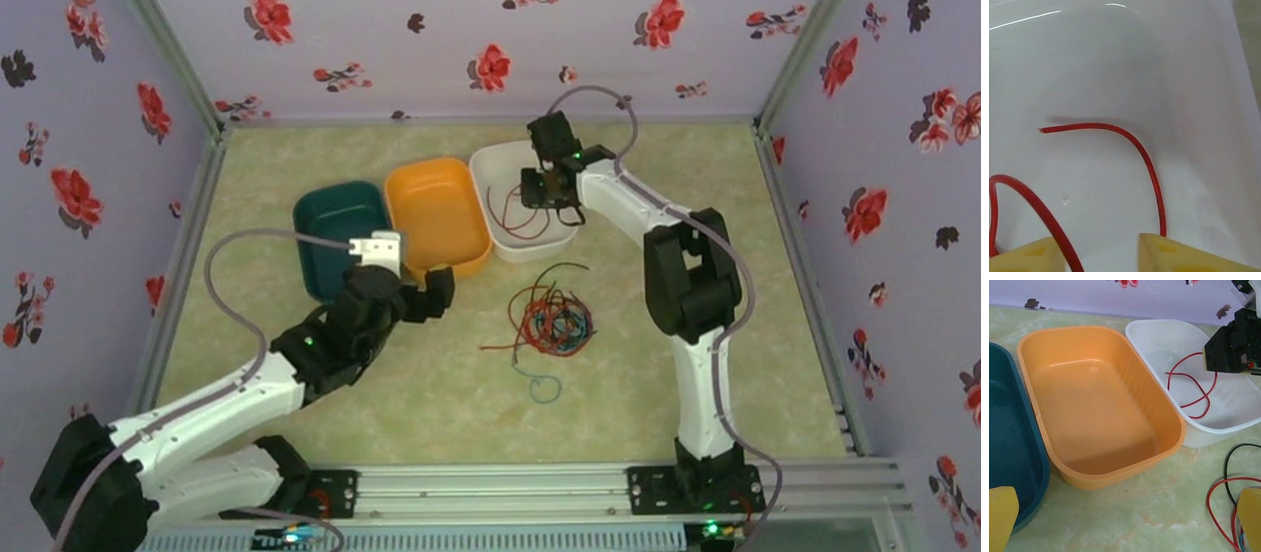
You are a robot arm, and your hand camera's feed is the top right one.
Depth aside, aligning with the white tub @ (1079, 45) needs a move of 0.4 inches left and 1.9 inches up.
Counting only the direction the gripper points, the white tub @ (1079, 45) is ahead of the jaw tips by 4.0 inches.
